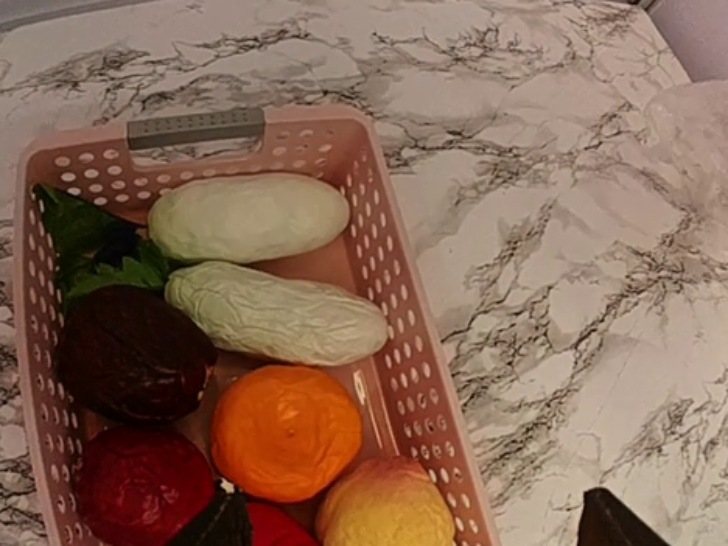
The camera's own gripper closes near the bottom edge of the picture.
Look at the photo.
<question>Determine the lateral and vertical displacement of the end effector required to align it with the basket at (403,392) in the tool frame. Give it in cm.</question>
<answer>The alignment correction needed for the basket at (403,392) in the tool frame is 0.4 cm left and 11.8 cm down.</answer>
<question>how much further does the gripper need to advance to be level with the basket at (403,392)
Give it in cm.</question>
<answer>About 17.9 cm along the axis.</answer>
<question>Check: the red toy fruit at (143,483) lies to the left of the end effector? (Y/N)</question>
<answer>Y</answer>
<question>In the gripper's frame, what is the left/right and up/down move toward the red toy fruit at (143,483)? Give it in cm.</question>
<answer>The gripper should go 12.3 cm left and 9.6 cm down.</answer>
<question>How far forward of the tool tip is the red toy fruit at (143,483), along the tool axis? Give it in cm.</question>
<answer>Roughly 7.8 cm ahead of the tips.</answer>
